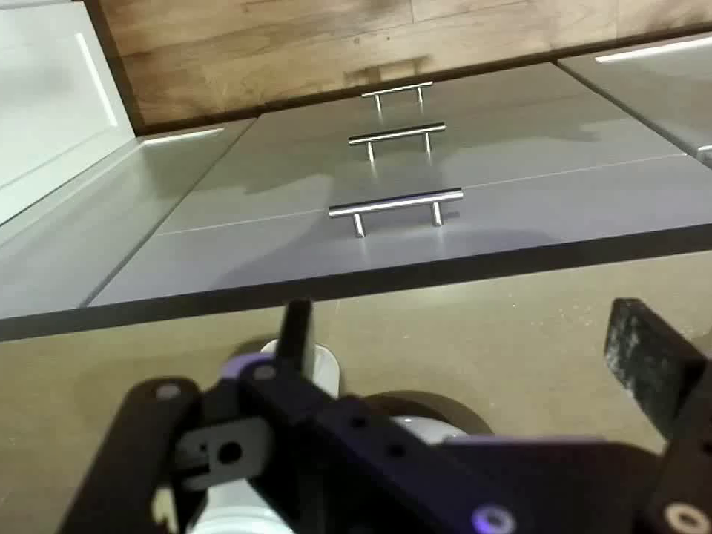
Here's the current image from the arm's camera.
- the spot at pixel [114, 349] depth value (meters): 0.463
- deeper of the spot at pixel [241, 258] and the spot at pixel [419, 163]: spot at pixel [419, 163]
- depth reading for the spot at pixel [407, 462] (meters): 0.082
- front-most of the spot at pixel [701, 414], the spot at pixel [430, 44]: spot at pixel [701, 414]
- estimated depth of the spot at pixel [705, 485] (meters): 0.074
